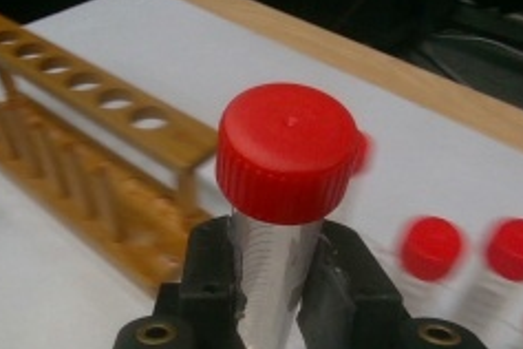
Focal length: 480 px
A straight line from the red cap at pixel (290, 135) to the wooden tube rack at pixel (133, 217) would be 27 cm long.
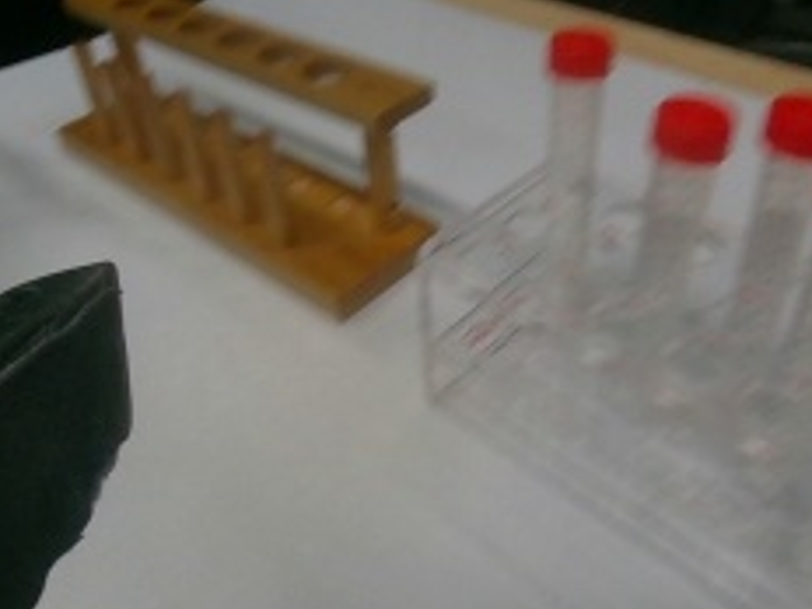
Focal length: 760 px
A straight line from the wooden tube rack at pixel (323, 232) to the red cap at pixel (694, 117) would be 20 cm long.
